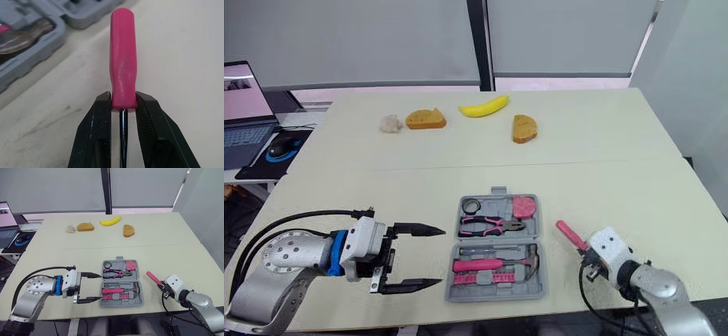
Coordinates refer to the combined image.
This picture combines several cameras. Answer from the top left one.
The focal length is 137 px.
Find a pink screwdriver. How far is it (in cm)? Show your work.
Pixel: (122, 70)
Edges: (112, 88), (135, 87)
Size in the image = √((135 − 112)² + (88 − 87)²) = 23 px
Actual size ≈ 1.6 cm
Depth = focal length × actual size / size in the image = 137 × 1.6 / 23 = 9.5 cm
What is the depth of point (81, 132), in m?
0.062
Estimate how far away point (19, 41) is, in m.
0.123
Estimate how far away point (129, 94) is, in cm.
9.2
